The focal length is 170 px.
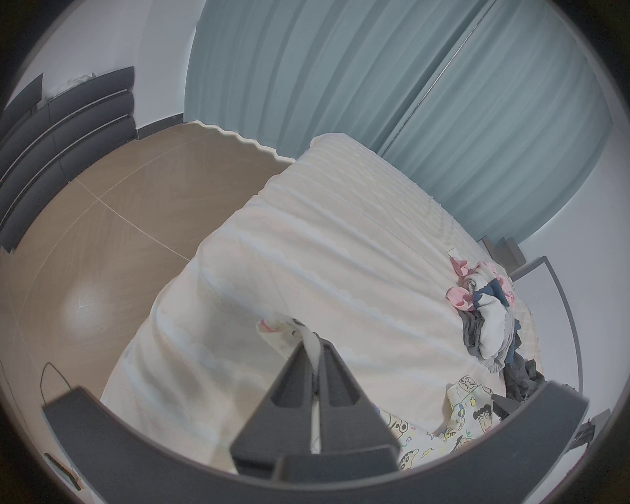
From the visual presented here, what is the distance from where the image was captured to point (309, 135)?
40.81 inches

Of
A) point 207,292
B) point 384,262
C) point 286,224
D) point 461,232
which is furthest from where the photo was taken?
point 461,232

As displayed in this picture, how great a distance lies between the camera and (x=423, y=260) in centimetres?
38.6

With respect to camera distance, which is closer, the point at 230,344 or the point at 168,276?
the point at 230,344

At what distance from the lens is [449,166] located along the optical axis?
0.892m

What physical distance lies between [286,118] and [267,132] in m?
0.192

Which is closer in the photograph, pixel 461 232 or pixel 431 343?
pixel 431 343

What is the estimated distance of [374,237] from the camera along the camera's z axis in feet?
1.148

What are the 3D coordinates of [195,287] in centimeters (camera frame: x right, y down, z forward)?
(-13.6, 4.1, 16.8)

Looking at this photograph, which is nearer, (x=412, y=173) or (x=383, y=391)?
(x=383, y=391)

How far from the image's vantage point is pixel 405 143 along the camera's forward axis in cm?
89.0

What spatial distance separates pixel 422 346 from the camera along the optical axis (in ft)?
0.781

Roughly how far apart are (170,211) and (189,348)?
2.537 feet

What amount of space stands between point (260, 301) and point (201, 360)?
9.0 cm

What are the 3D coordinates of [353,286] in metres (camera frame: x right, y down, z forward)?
(0.062, 0.054, 0.253)

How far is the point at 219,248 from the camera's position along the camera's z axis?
0.208 metres

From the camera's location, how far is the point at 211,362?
130 mm

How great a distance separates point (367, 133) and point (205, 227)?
107.9 cm

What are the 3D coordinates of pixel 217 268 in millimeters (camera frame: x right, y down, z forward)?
(-119, 21, 191)

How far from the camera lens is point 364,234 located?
33.9 cm

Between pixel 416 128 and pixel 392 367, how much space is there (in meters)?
1.217

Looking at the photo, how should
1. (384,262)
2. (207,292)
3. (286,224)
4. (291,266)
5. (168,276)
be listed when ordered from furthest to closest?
(168,276)
(384,262)
(286,224)
(291,266)
(207,292)

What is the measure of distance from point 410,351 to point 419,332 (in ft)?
0.147
